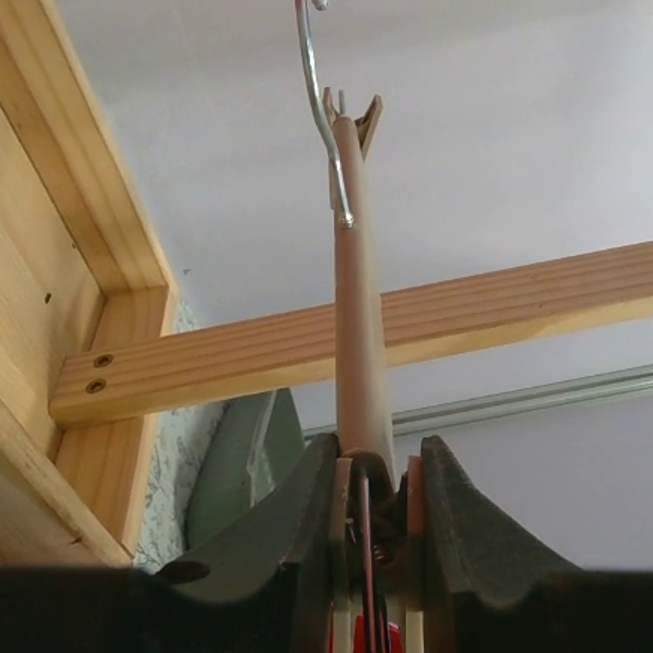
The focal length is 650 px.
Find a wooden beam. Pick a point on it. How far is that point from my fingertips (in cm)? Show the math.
Where the fingertips would meet: pixel (379, 450), depth ≈ 14.9 cm
Wooden beam: pixel (68, 134), depth ≈ 36.5 cm
Ahead = object depth - fingertip depth = 36.5 - 14.9 = 21.6 cm
Right of the fingertips ≈ -18.1 cm
Down from the fingertips ≈ -15.1 cm
Distance = √(ahead² + right² + down²) = √(21.6² + (-18.1)² + (-15.1)²) = 32.0 cm
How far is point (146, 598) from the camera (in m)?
0.03
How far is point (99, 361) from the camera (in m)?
0.37
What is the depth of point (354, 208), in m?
0.19
